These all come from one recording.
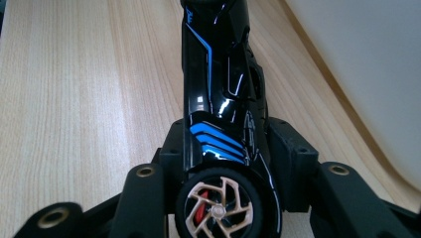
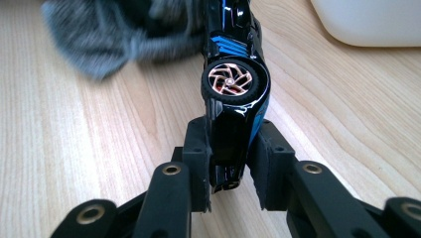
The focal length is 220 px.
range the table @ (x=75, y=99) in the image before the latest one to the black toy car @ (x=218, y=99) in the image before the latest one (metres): 0.11
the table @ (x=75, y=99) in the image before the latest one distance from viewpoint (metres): 0.14
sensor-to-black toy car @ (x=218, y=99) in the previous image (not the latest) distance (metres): 0.08
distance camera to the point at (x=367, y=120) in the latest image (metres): 0.15
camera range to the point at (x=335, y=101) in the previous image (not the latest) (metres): 0.14
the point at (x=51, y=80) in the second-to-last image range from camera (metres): 0.15
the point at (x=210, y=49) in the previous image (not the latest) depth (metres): 0.08
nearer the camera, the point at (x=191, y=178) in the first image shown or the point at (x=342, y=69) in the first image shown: point at (x=191, y=178) in the first image shown
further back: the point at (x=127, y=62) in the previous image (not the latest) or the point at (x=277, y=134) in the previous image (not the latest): point at (x=127, y=62) in the previous image (not the latest)
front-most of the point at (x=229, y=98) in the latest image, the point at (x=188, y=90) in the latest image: point at (x=229, y=98) in the latest image
